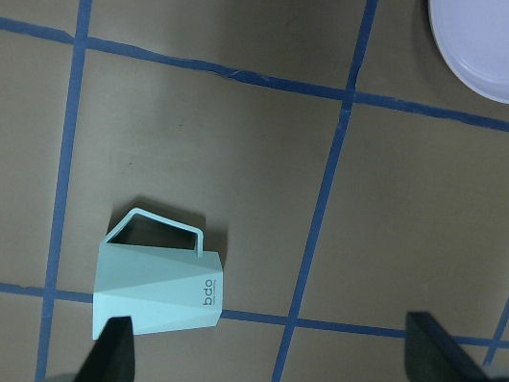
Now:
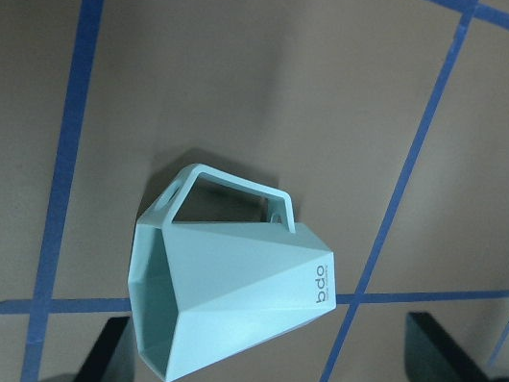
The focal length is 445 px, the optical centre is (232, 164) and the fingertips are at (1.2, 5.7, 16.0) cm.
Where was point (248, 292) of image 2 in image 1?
[145, 289]
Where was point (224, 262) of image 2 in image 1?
[134, 268]
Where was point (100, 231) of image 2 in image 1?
[81, 247]
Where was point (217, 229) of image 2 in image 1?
[138, 249]
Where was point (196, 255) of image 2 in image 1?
[116, 262]
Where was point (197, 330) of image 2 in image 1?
[108, 307]
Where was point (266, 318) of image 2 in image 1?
[161, 309]
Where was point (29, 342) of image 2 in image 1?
[43, 316]
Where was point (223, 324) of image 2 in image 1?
[127, 307]
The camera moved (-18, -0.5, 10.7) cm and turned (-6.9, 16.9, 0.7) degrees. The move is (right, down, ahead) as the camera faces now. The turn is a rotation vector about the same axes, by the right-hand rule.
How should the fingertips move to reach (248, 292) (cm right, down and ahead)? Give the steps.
Same point in image 1: (145, 289)
Lens distortion: small
Corrected for the turn = (145, 289) rotated by (6.9, -16.9, -0.7) degrees = (2, 245)
Parallax in x = 2 - 248 = -246 px
Pixels from centre = 2 - 232 = -230 px
Depth = (focal length · move right - pixels from centre · move ahead) / parallax = (445 · (-18) - (-230) · 10.7) / (-246) = (-8010 - (-2461)) / (-246) = -5549 / (-246) = 22.6 cm
Right of the camera = (x - centre x) · depth / focal length = (248 - 232) · 22.6 / 445 = 0.8 cm
Down from the camera = (y - centre y) · depth / focal length = (292 - 164) · 22.6 / 445 = 6.5 cm
Offset = (right, down, depth) - fingertips = (0.8, 6.5, 22.6) - (1.2, 5.7, 16.0) = (-0.4, 0.8, 6.6) cm
Between the fingers? no
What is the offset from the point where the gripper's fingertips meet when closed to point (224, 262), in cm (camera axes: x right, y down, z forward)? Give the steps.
Same point in image 1: (134, 268)
Lens distortion: small
Corrected for the turn = (134, 268) rotated by (6.9, -16.9, -0.7) degrees = (-13, 223)
Parallax in x = -13 - 224 = -237 px
Pixels from centre = -13 - 232 = -245 px
Depth = (focal length · move right - pixels from centre · move ahead) / parallax = (445 · (-18) - (-245) · 10.7) / (-237) = (-8010 - (-2621.5)) / (-237) = -5388.5 / (-237) = 22.7 cm
Right of the camera = (x - centre x) · depth / focal length = (224 - 232) · 22.7 / 445 = -0.4 cm
Down from the camera = (y - centre y) · depth / focal length = (262 - 164) · 22.7 / 445 = 5.0 cm
Offset = (right, down, depth) - fingertips = (-0.4, 5.0, 22.7) - (1.2, 5.7, 16.0) = (-1.6, -0.7, 6.7) cm
Between the fingers? no
